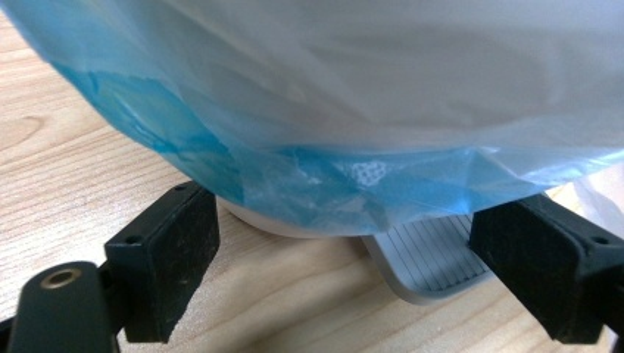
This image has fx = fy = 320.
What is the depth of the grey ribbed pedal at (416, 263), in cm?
9.7
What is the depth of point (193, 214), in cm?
7.8
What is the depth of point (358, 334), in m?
0.111
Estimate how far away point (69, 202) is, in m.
0.122
